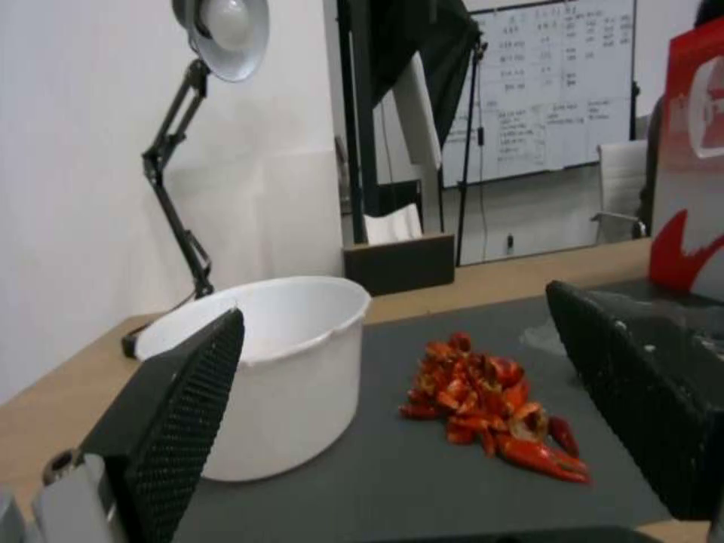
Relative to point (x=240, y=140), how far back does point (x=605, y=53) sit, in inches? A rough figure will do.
71

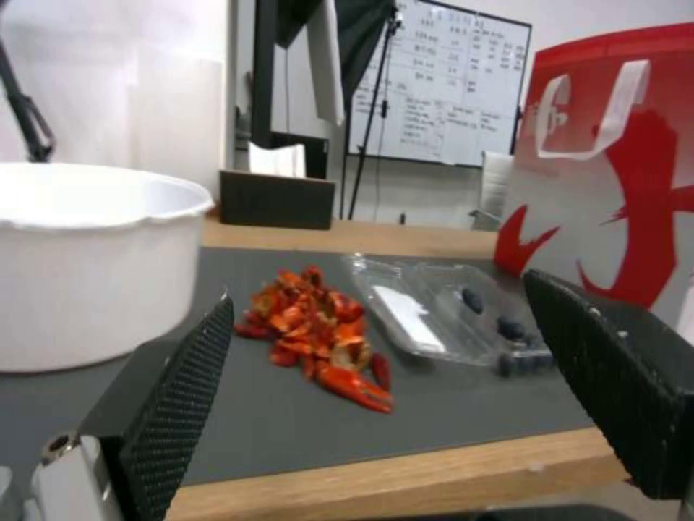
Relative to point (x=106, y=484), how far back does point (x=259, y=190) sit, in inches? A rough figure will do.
25

